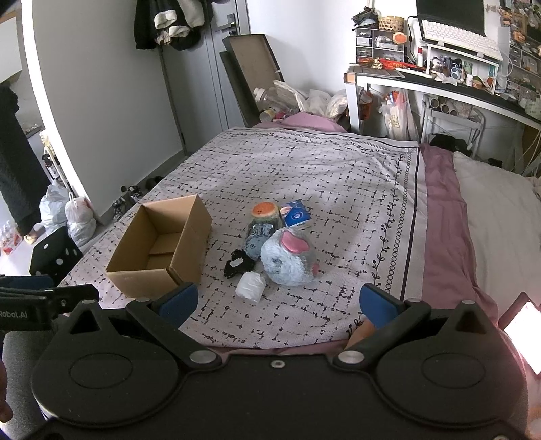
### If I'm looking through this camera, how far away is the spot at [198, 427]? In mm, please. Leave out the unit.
34

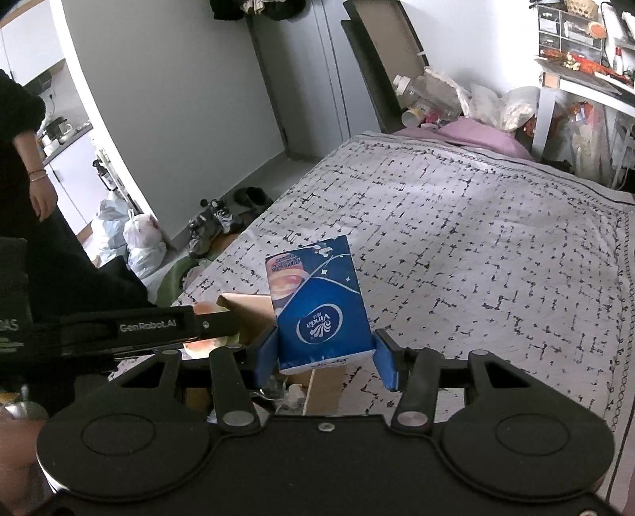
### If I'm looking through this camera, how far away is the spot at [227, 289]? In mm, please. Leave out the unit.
490

